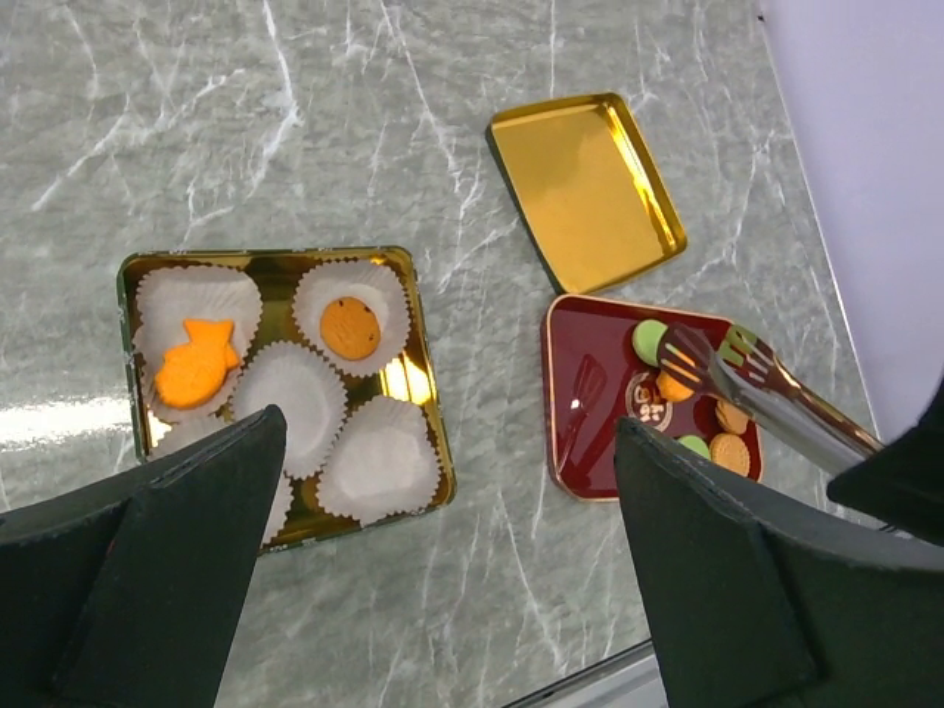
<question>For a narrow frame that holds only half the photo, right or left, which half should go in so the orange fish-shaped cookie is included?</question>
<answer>left</answer>
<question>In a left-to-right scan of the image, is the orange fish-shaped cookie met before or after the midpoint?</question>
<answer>before</answer>
